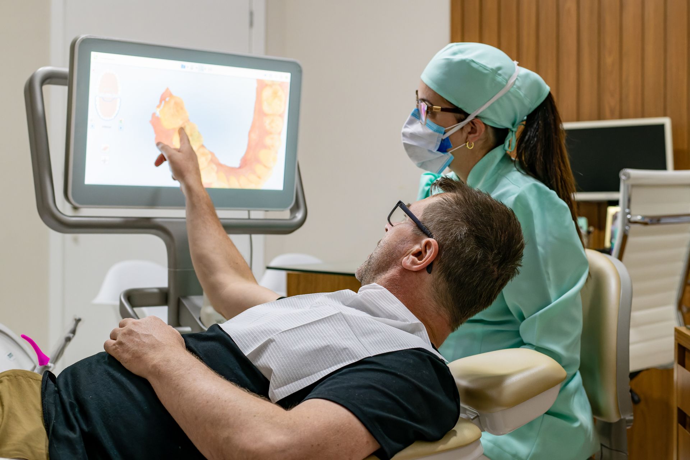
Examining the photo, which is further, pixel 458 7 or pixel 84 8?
pixel 458 7

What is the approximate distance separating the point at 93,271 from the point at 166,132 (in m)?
2.22

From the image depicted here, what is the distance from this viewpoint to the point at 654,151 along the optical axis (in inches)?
128

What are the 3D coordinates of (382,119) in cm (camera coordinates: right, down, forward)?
(27, -79, 410)

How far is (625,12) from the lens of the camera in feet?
11.3

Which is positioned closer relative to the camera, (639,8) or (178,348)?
(178,348)

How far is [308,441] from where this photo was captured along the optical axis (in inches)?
26.7

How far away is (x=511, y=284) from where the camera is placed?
1208mm

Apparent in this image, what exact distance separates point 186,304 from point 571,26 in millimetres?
3155

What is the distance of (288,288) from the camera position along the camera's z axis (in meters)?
1.95

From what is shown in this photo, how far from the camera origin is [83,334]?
333 centimetres

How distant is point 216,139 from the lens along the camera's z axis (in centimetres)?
149

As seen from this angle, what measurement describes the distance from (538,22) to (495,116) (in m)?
2.64

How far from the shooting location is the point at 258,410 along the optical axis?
713mm

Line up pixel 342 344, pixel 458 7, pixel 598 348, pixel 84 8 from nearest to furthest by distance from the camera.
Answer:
pixel 342 344 < pixel 598 348 < pixel 84 8 < pixel 458 7

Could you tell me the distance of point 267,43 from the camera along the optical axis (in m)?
4.27

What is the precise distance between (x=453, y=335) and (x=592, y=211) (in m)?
2.53

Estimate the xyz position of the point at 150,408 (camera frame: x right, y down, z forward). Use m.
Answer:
(-0.28, 0.26, 0.83)

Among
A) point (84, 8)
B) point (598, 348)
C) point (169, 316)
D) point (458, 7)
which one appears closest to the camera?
point (598, 348)

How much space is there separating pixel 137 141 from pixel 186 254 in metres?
0.31

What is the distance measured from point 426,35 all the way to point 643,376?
8.38ft

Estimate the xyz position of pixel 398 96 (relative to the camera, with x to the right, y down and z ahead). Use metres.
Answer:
(0.38, -0.94, 4.04)

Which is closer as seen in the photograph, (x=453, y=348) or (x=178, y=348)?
(x=178, y=348)
